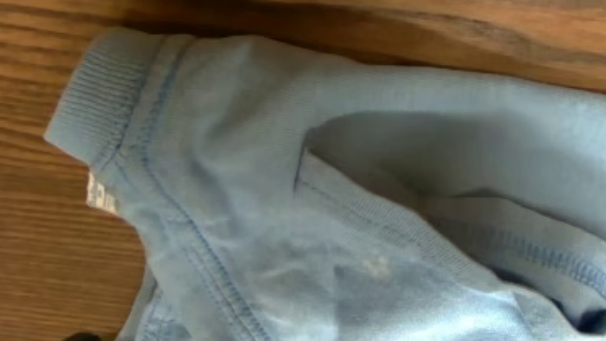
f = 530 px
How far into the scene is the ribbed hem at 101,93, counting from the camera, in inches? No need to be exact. ~6 in
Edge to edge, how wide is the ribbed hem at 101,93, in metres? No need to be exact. ~0.02 m
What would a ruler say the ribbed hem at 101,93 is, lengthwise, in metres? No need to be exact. ~0.04 m
